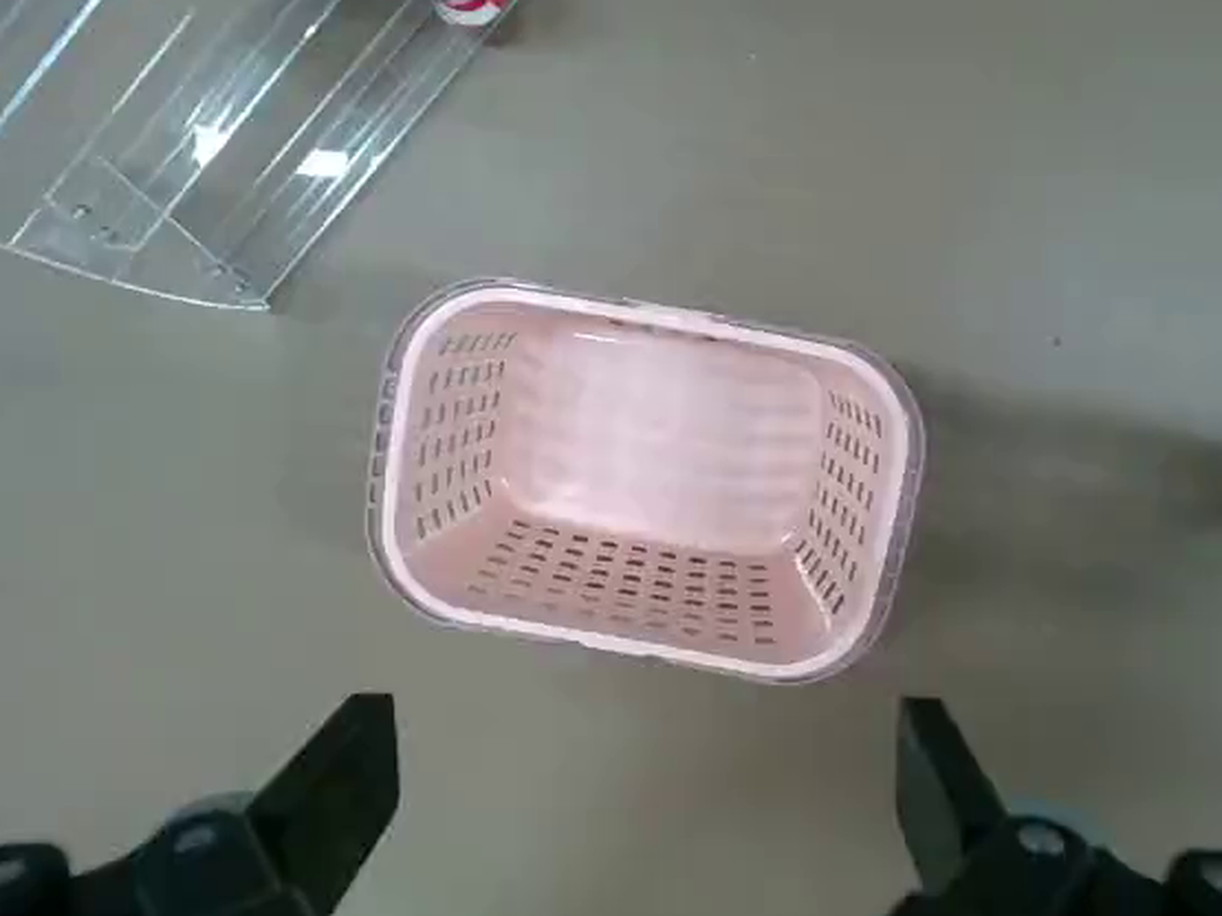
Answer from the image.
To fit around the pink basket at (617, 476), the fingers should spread 0.200 meters.
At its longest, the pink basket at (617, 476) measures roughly 0.299 meters.
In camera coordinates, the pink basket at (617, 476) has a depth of 0.646 meters.
